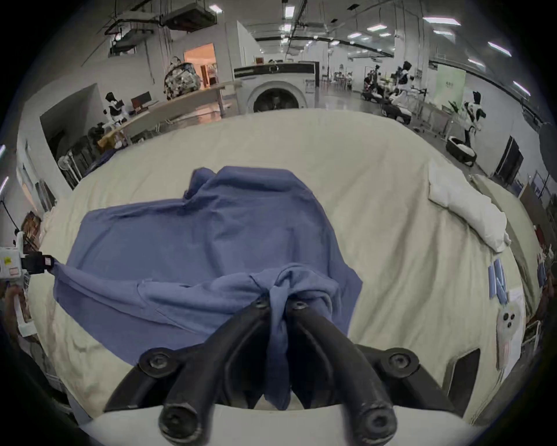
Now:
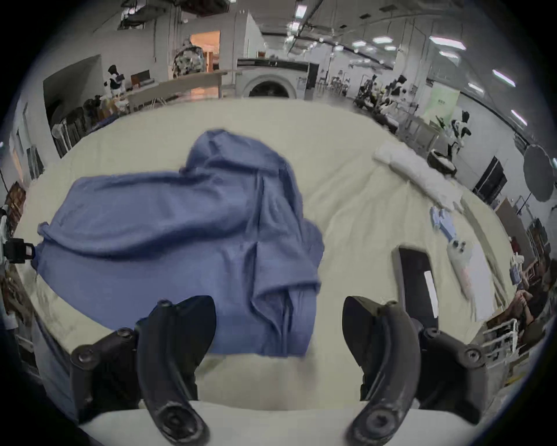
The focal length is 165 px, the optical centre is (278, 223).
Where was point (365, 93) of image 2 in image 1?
[371, 85]
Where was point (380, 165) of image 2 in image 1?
[439, 209]
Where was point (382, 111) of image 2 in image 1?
[393, 102]
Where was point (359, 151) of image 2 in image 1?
[412, 191]
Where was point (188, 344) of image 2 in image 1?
on the gripper
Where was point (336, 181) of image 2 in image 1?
[399, 277]
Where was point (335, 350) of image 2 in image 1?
out of view
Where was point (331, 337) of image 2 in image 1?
out of view
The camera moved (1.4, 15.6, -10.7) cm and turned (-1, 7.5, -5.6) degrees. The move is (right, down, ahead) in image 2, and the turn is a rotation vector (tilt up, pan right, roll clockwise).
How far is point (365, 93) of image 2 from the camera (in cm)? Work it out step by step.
Same point in image 1: (371, 85)
Lens distortion: too large to triangulate
Depth ≈ 443.8 cm
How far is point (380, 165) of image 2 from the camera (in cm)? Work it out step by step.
Same point in image 1: (439, 209)
Lens distortion: too large to triangulate
Depth ≈ 36.5 cm
